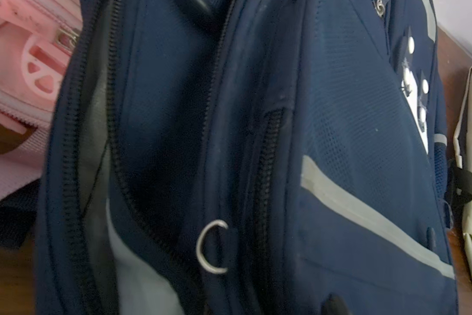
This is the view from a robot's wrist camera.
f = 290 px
Is the right half of the image free of the grey strip near [331, 195]?
no

If the grey strip near [331, 195] were pushed to the right in the image, would it end up nearer the photo's centre?
no

